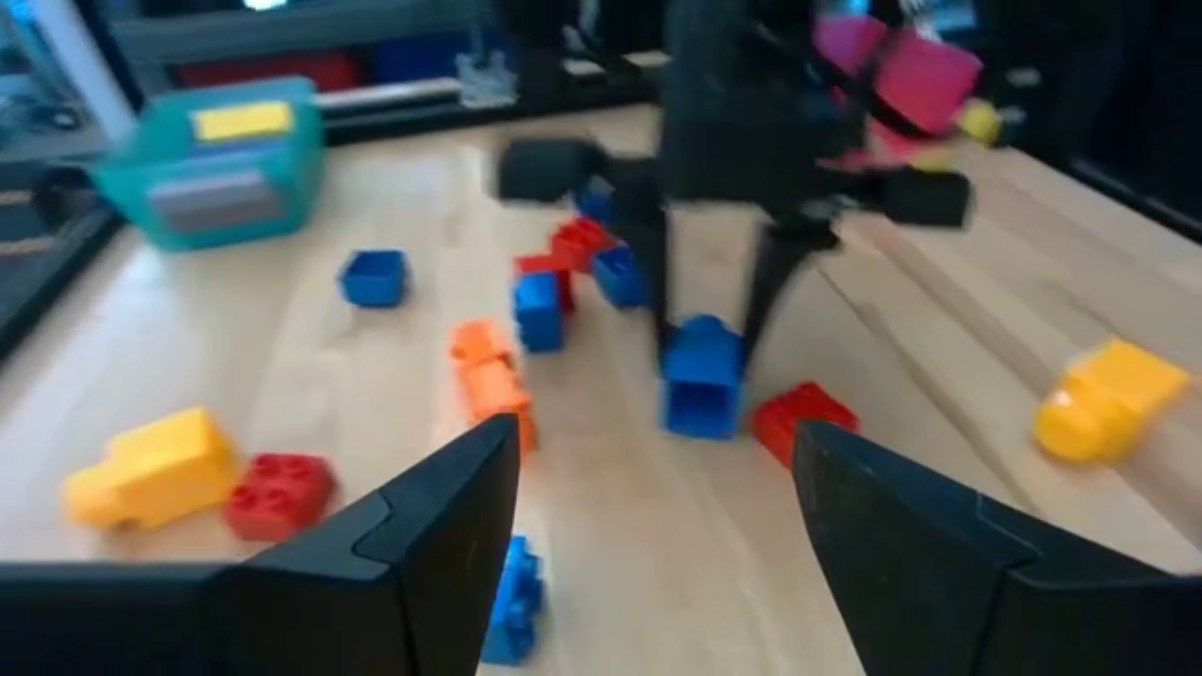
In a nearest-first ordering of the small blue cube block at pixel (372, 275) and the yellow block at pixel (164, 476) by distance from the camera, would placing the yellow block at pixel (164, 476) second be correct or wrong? wrong
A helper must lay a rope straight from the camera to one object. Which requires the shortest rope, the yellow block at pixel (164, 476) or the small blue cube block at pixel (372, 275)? the yellow block
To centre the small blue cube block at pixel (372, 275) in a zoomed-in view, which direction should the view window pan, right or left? left
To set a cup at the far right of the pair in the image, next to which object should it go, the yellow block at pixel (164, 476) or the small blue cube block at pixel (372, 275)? the small blue cube block
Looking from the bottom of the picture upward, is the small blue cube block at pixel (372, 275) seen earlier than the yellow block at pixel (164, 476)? no
